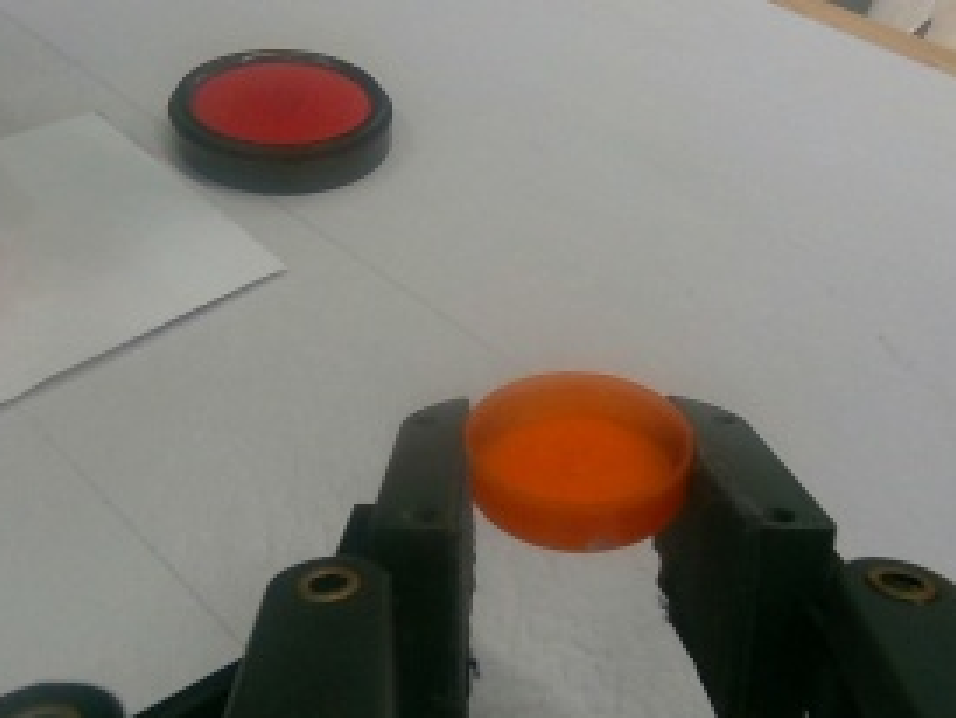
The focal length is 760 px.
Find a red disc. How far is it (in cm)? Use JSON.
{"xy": [274, 103], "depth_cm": 24.0}
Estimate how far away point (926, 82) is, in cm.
33.7
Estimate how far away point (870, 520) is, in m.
0.172
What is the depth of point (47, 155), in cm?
22.8
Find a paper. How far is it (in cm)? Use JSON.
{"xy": [117, 253], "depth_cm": 20.2}
